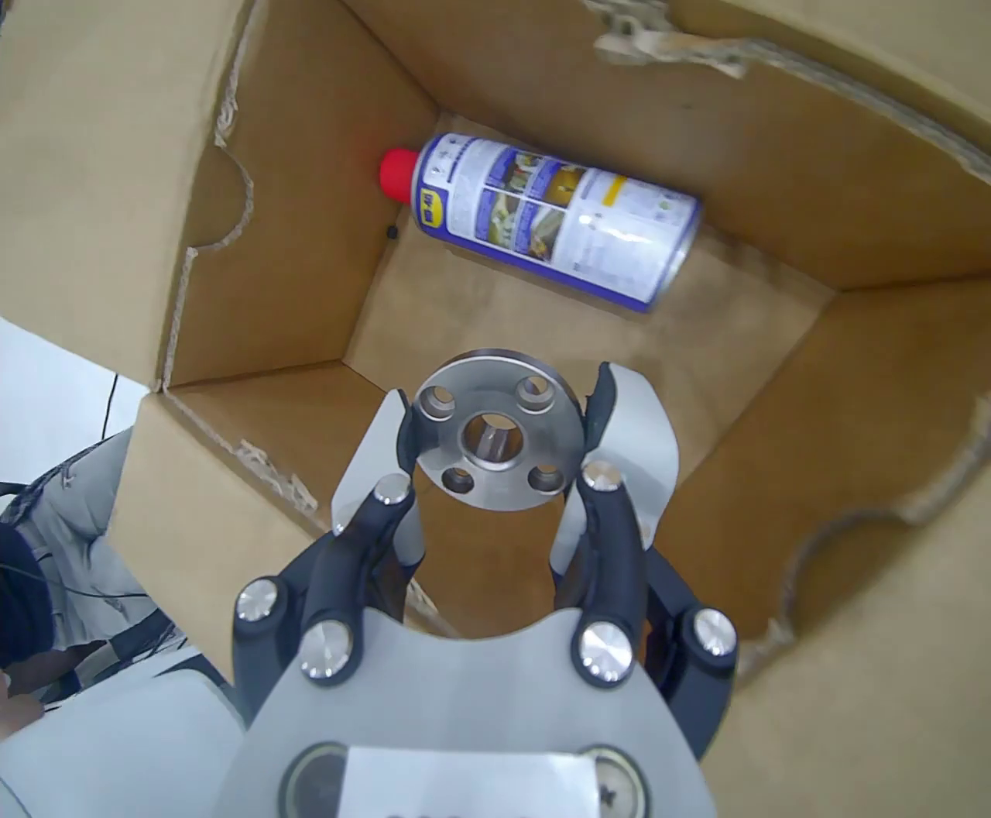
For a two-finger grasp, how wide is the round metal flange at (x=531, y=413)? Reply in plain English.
4.9 cm
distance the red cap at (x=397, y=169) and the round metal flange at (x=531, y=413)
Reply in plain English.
Roughly 21.3 cm.
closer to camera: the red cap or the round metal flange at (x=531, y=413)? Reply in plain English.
The round metal flange, by the look of it.
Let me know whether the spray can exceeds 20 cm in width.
Nope
